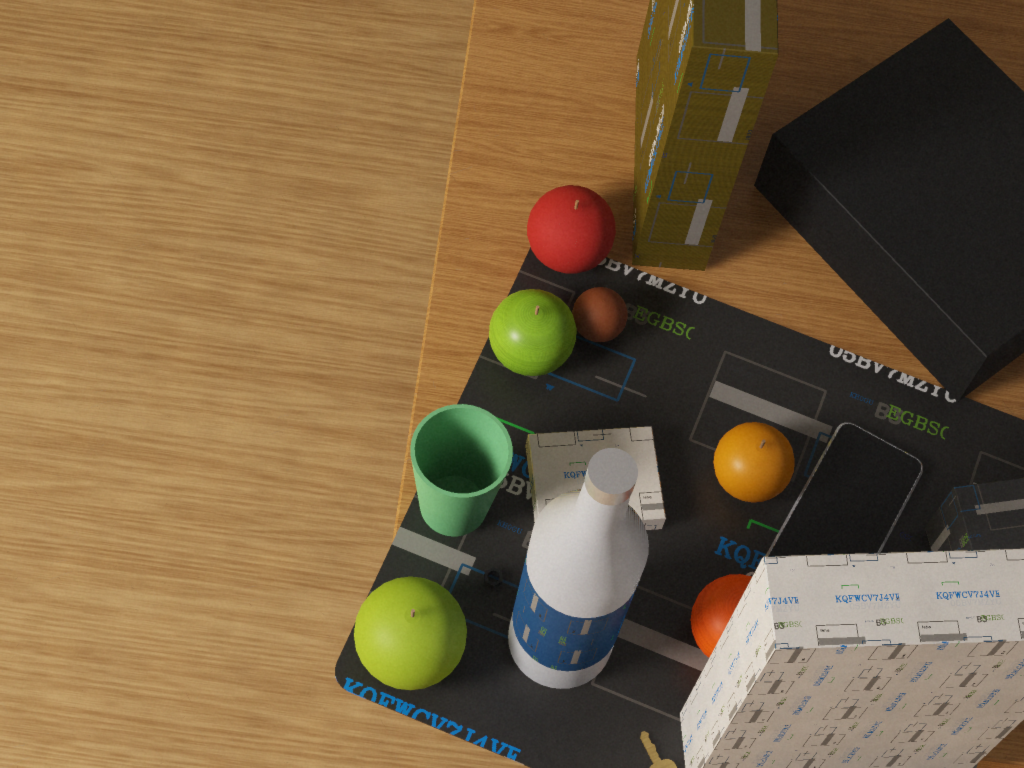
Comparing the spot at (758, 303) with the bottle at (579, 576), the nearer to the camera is the bottle at (579, 576).
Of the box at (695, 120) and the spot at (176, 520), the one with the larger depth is the spot at (176, 520).
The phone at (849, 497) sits 152 cm from the camera.
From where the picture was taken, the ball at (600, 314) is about 153 cm away.
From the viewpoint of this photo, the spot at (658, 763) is 142 cm away.
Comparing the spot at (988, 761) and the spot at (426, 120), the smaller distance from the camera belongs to the spot at (988, 761).
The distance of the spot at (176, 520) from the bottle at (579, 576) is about 115 cm.
